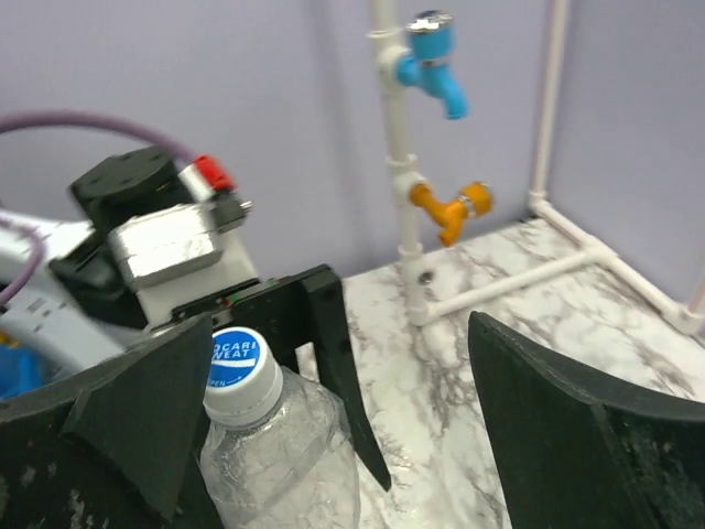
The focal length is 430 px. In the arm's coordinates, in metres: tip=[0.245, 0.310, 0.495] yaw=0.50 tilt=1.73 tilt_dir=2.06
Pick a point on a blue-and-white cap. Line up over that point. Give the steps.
Blue-and-white cap: pixel (243, 390)
Spot straight below the gripper: (376, 484)
Offset right in the image ~ -0.037 m
Offset up in the image ~ -0.013 m, ignoring height (the point only appears above the landing spot because of the viewpoint)
Image right, in the arm's axes = (cos(yaw), sin(yaw)) = (cos(0.50), sin(0.50)) = (0.878, 0.479)
Image up, in the arm's axes = (-sin(yaw), cos(yaw)) = (-0.479, 0.878)
Move = offset right * image right + offset up * image up = -0.037 * (0.878, 0.479) + (-0.013) * (-0.479, 0.878) = (-0.026, -0.029) m
Goal = tip + move = (0.245, 0.310) + (-0.026, -0.029) = (0.219, 0.281) m
Length of the move = sqrt((-0.026)**2 + (-0.029)**2) = 0.039 m
Lined up before the move (within 0.02 m)? 0.039 >= 0.02, so no
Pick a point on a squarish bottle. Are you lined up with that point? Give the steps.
Squarish bottle: pixel (278, 456)
Spot straight below the gripper: (376, 484)
Offset right in the image ~ -0.032 m
Offset up in the image ~ -0.020 m, ignoring height (the point only appears above the landing spot because of the viewpoint)
Image right, in the arm's axes = (cos(yaw), sin(yaw)) = (cos(0.50), sin(0.50)) = (0.878, 0.479)
Image up, in the arm's axes = (-sin(yaw), cos(yaw)) = (-0.479, 0.878)
Move = offset right * image right + offset up * image up = -0.032 * (0.878, 0.479) + (-0.020) * (-0.479, 0.878) = (-0.019, -0.033) m
Goal = tip + move = (0.245, 0.310) + (-0.019, -0.033) = (0.226, 0.277) m
Length of the move = sqrt((-0.019)**2 + (-0.033)**2) = 0.038 m
Lined up (within 0.02 m)? 0.038 >= 0.02, so no
